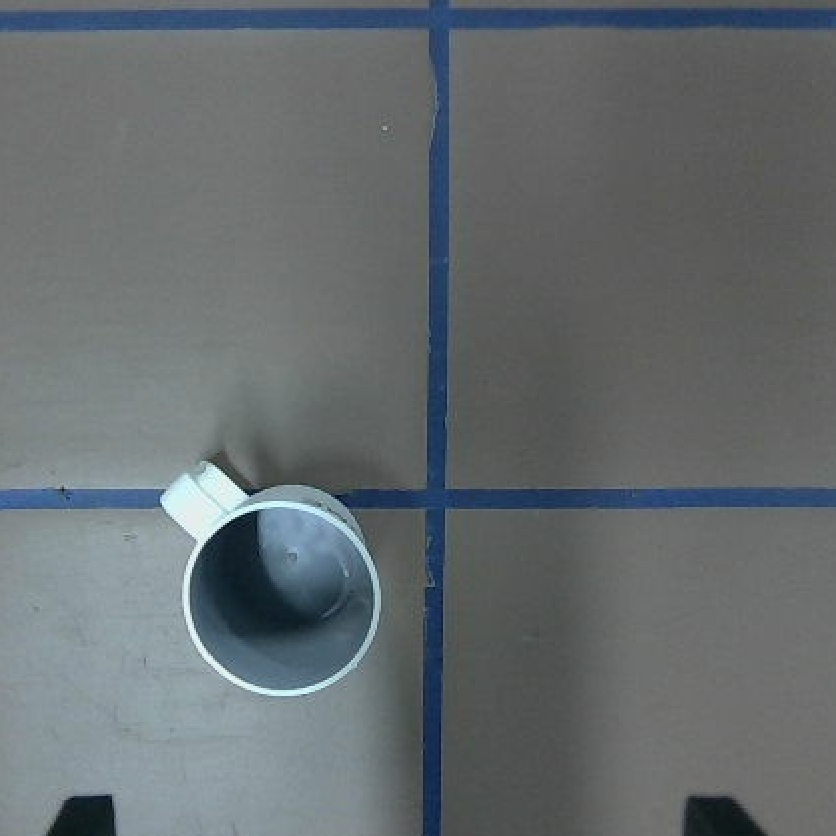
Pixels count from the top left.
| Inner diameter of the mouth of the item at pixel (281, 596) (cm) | 8.0 |
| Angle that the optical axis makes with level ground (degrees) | 83 |
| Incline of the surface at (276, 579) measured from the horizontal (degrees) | 3 |
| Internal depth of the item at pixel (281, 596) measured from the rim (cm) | 9.9 |
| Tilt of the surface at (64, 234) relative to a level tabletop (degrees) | 0 |
